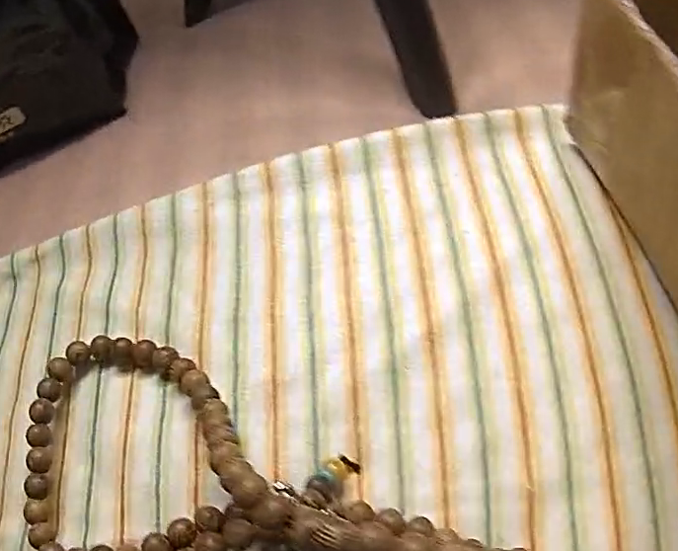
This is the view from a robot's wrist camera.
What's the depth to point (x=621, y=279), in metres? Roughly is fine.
Around 0.14 metres.

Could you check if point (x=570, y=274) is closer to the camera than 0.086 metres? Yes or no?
No.

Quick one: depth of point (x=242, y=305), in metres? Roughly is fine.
Around 0.15 metres.

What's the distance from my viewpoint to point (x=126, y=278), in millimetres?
Around 164 millimetres.

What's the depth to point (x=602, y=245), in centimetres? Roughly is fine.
Around 15 centimetres.

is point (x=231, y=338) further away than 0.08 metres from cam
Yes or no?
Yes.

